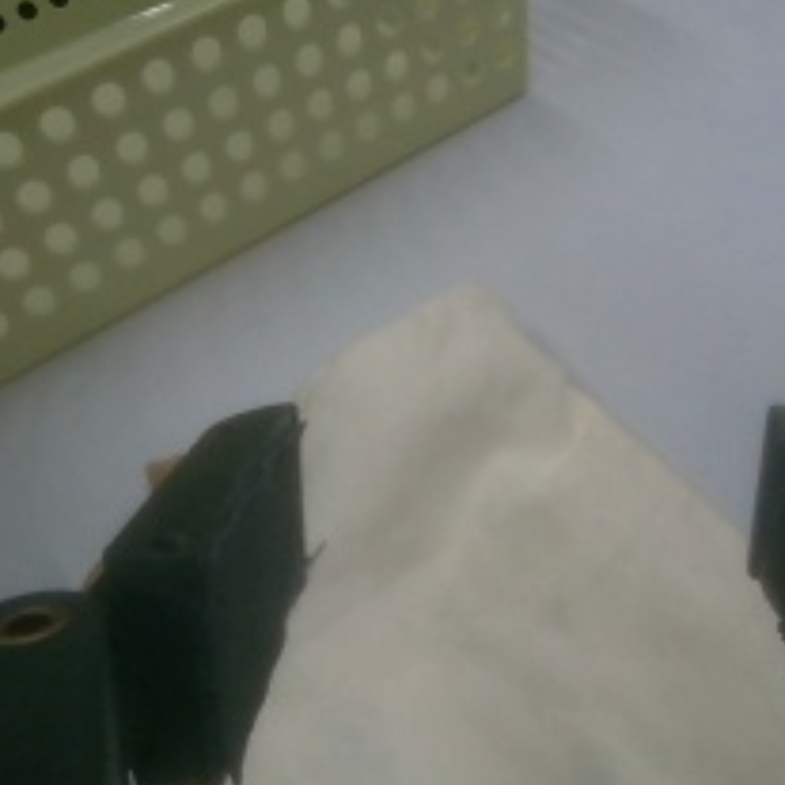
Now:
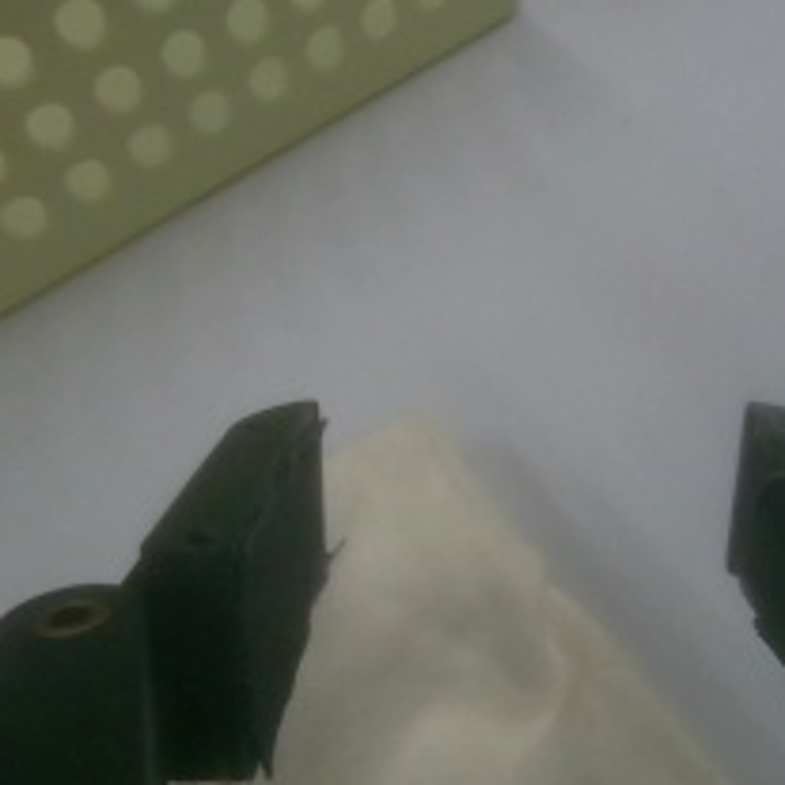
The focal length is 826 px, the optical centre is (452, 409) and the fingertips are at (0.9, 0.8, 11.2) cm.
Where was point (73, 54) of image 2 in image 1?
[170, 144]
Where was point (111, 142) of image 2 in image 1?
[190, 202]
